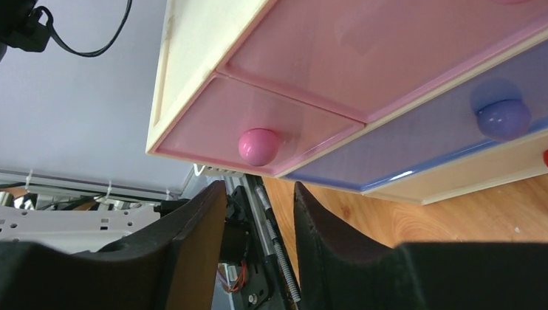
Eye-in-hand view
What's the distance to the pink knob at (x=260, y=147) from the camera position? around 14.5 centimeters
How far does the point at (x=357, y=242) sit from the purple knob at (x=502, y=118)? around 10.5 centimeters
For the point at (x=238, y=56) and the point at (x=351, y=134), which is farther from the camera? the point at (x=351, y=134)
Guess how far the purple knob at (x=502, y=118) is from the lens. around 13.6 centimeters
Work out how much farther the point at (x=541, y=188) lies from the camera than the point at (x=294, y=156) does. around 4.1 centimeters
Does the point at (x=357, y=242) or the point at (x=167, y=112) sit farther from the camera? the point at (x=167, y=112)
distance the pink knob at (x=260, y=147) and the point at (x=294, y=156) around 3.7 centimeters
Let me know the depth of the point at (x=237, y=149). around 16.3 centimeters
